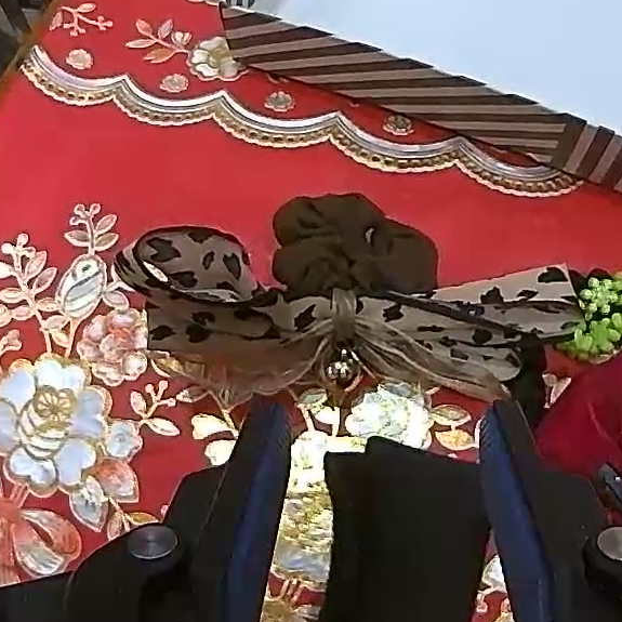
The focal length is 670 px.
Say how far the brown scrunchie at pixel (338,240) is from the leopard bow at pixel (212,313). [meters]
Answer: About 0.049 m
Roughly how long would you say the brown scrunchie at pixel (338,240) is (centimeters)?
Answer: About 5.1 cm
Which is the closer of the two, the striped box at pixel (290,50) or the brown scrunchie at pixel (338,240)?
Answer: The brown scrunchie
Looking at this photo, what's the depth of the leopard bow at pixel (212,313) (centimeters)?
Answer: About 18.2 cm
